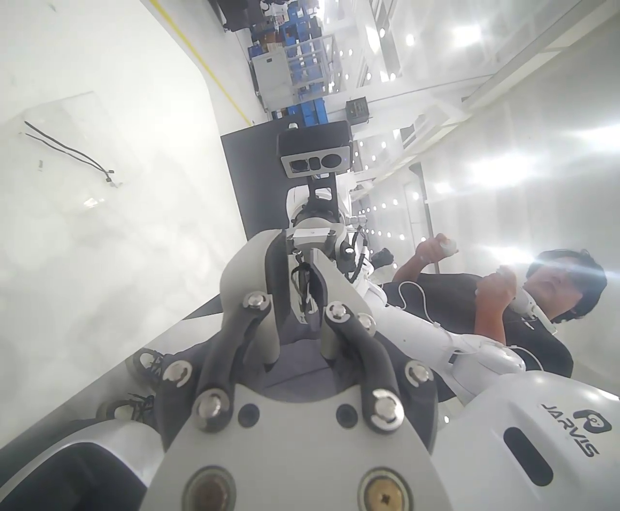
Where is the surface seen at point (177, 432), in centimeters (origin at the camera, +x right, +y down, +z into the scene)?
(-3.4, 4.8, 6.0)

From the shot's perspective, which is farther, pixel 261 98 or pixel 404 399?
pixel 261 98

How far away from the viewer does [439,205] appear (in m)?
5.452

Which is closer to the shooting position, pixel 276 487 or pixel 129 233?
pixel 276 487

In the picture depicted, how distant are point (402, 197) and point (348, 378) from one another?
7.359 meters

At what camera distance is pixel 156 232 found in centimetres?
34.7

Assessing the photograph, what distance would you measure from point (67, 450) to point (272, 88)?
5897 millimetres

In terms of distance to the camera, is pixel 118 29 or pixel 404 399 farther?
pixel 118 29

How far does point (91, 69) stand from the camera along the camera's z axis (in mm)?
272

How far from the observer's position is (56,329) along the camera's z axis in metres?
0.188

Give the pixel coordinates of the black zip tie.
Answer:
(303, 278)

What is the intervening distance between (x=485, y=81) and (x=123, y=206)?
5.818m

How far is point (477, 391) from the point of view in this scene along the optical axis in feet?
1.351

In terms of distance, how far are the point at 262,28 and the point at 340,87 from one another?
2028mm

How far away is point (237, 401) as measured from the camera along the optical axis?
0.205 feet

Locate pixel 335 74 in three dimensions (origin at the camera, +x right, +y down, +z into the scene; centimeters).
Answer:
(79.1, -408.5, 508.0)

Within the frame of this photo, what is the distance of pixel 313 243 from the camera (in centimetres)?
23.4

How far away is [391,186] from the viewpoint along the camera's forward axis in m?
6.656
